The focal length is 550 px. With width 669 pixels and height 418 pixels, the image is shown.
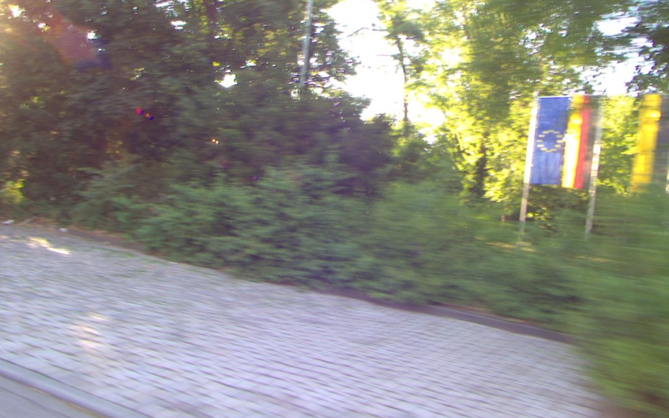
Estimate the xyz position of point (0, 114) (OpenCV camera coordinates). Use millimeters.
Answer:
(-10211, -2759, 16736)

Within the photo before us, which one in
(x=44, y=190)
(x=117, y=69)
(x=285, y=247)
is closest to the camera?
(x=285, y=247)

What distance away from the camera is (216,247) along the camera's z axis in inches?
403

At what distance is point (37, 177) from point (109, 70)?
3606 mm

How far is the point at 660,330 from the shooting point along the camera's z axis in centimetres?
421

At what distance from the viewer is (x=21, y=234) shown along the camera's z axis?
12.9 metres

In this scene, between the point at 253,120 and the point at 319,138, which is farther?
the point at 253,120

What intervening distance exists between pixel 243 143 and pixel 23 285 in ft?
16.7

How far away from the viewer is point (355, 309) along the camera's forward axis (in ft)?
25.9

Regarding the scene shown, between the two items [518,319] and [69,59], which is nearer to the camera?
[518,319]

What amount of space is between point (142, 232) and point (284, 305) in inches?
197

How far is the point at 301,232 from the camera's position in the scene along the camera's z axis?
9521 mm

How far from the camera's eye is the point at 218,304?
7.30 meters

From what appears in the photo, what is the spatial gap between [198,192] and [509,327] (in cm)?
618

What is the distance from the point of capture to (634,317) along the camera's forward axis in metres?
4.07

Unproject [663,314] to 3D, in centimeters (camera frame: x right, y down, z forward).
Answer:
(259, 80, 433)

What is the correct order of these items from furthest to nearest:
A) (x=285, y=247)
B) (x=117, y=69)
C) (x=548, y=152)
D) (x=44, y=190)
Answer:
1. (x=548, y=152)
2. (x=44, y=190)
3. (x=117, y=69)
4. (x=285, y=247)

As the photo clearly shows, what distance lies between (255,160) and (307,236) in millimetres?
2010

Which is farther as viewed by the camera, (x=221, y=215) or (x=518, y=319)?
(x=221, y=215)

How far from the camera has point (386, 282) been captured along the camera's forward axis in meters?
8.38

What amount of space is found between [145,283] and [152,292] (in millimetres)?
899

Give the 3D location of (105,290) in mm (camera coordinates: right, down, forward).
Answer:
(-3146, 1083, 7485)

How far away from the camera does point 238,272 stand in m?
9.73
